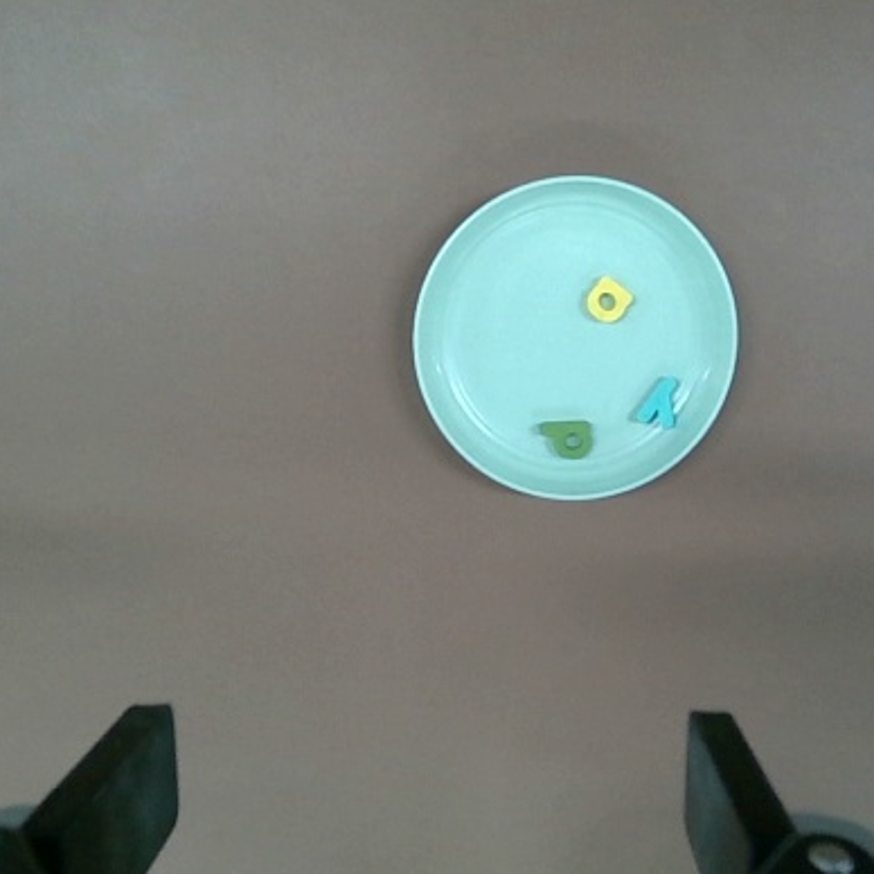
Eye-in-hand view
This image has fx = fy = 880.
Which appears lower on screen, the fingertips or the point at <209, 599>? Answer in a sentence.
In the picture, the fingertips appear lower than the point at <209, 599>.
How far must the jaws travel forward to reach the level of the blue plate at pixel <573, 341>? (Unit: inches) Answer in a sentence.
The forward offset of the blue plate at pixel <573, 341> from the gripper's fingertips along the gripper's axis is 15.7 in.
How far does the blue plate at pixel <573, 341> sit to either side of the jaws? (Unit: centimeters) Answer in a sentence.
The lateral move that lines the hand up with the blue plate at pixel <573, 341> is 6.3 cm right.
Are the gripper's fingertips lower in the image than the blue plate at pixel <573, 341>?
Yes.
